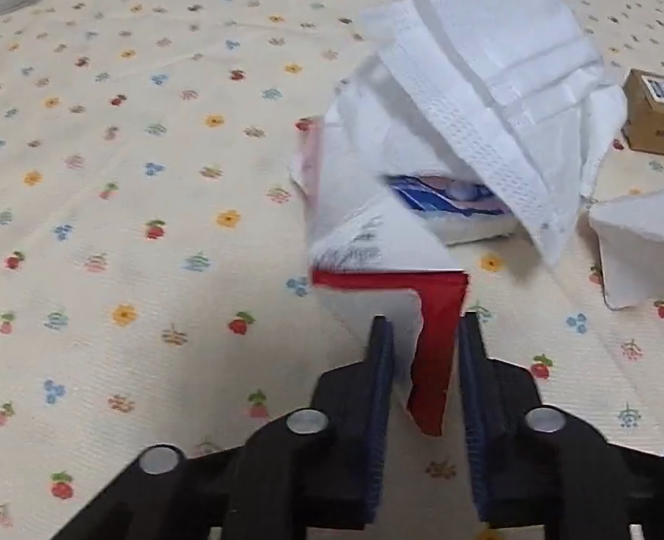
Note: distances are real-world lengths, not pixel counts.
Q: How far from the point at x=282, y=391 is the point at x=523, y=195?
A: Approx. 8.8 cm
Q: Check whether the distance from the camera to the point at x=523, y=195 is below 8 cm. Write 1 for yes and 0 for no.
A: 0
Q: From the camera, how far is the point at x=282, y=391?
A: Approx. 13.1 cm
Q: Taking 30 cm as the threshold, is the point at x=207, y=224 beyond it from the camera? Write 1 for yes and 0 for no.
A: 0
